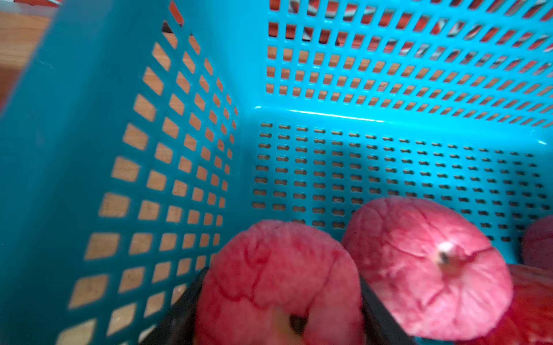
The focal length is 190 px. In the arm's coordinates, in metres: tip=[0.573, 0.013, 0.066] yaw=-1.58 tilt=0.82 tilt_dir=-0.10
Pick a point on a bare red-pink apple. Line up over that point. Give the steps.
Bare red-pink apple: at (278, 262)
Going straight down, the gripper lands at: (280, 276)
Gap right in the image ≈ -0.003 m
Gap up in the image ≈ 0.008 m
Image right, in the arm's axes = (cos(yaw), sin(yaw)) = (cos(-1.58), sin(-1.58)) = (-0.009, -1.000)
Image up, in the arm's axes = (-sin(yaw), cos(yaw)) = (1.000, -0.009)
Move = gap right × image right + gap up × image up = -0.003 × (-0.009, -1.000) + 0.008 × (1.000, -0.009) = (0.008, 0.003) m
Target = tip + move = (0.573, 0.013) + (0.008, 0.003) = (0.581, 0.016) m
Distance to move = √(0.008² + 0.003²) = 0.009 m
Lined up already (within 0.02 m)? 0.009 < 0.02, so yes
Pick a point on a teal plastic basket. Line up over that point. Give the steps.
Teal plastic basket: at (90, 119)
Going straight down, the gripper lands at: (280, 276)
Gap right in the image ≈ -0.062 m
Gap up in the image ≈ 0.047 m
Image right, in the arm's axes = (cos(yaw), sin(yaw)) = (cos(-1.58), sin(-1.58)) = (-0.009, -1.000)
Image up, in the arm's axes = (-sin(yaw), cos(yaw)) = (1.000, -0.009)
Move = gap right × image right + gap up × image up = -0.062 × (-0.009, -1.000) + 0.047 × (1.000, -0.009) = (0.048, 0.062) m
Target = tip + move = (0.573, 0.013) + (0.048, 0.062) = (0.621, 0.075) m
Distance to move = √(0.048² + 0.062²) = 0.078 m
Lined up already (within 0.02 m)? 0.078 ≥ 0.02, so no
